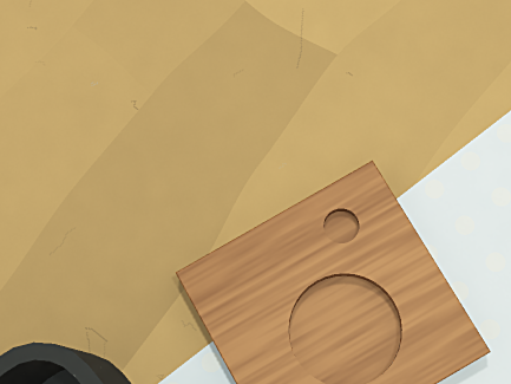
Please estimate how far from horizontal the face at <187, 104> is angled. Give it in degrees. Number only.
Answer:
0
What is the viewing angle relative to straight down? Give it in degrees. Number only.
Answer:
14
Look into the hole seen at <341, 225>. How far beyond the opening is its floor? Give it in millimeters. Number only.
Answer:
5
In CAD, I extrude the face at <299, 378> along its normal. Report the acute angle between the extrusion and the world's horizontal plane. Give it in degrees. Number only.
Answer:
90
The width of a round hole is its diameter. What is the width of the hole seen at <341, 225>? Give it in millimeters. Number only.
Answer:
13
